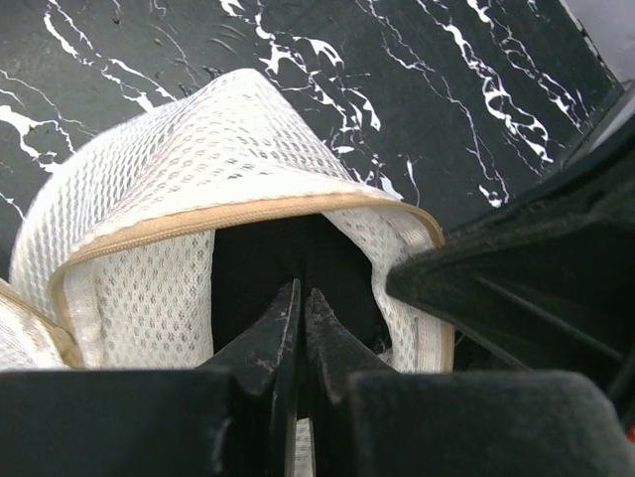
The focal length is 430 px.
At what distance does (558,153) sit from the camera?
377mm

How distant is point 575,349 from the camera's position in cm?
12.9

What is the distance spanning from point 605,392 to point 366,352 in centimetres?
8.2

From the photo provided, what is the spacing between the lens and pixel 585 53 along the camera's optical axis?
390 mm

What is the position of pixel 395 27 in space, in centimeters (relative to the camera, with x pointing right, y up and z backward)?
(5.8, 15.7, -32.0)

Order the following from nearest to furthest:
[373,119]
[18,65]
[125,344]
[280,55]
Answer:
[125,344] < [18,65] < [280,55] < [373,119]

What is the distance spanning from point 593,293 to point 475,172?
238 millimetres

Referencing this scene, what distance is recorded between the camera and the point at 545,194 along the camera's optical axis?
13.3 cm

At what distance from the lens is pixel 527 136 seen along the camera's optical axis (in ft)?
1.195

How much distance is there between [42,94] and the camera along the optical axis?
238 millimetres

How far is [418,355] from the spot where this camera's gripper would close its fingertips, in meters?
0.061

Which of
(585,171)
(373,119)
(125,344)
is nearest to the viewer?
(585,171)

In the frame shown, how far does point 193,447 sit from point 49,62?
10.99 inches

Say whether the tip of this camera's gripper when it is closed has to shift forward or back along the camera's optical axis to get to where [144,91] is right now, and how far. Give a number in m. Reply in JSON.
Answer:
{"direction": "forward", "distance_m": 0.109}

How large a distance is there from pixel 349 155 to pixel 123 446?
11.31 inches

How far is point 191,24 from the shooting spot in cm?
26.8

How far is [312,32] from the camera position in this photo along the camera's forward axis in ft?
0.974

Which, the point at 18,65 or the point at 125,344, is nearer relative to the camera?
the point at 125,344

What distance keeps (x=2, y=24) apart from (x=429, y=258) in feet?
0.855

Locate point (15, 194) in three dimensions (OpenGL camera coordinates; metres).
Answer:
(-0.168, 0.025, -0.232)

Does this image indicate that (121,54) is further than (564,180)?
Yes

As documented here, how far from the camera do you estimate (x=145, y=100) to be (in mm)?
258

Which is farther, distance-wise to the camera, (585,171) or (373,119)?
(373,119)

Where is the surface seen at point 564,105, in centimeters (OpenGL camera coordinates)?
(21.7, 11.7, -38.0)

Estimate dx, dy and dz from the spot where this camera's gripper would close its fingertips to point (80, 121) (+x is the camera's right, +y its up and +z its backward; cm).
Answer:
(-13.2, 8.8, -9.6)

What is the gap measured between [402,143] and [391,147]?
0.034ft

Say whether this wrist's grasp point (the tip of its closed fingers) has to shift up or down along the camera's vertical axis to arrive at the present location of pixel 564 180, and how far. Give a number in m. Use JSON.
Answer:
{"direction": "up", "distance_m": 0.038}
